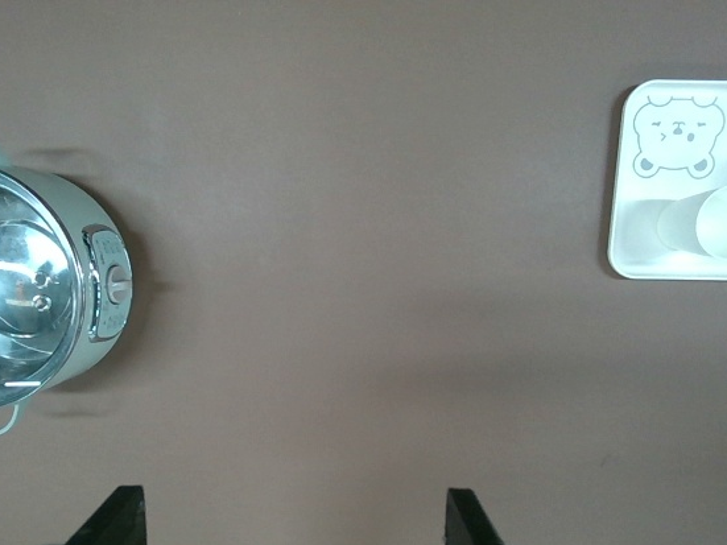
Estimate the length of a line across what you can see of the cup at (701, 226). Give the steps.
Physical span ~ 6.3 cm
Edges: (701, 194), (701, 254)
Span in pixels = 254 - 194 = 60 px
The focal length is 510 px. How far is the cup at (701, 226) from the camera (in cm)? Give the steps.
Distance = focal length * physical span / span in pixels = 510 * 6.3 / 60 = 53.5 cm
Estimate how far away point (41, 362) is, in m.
0.536
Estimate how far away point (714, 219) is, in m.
0.531
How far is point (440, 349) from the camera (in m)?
0.624
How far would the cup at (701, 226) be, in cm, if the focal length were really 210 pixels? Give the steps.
Distance = focal length * physical span / span in pixels = 210 * 6.3 / 60 = 22.1 cm
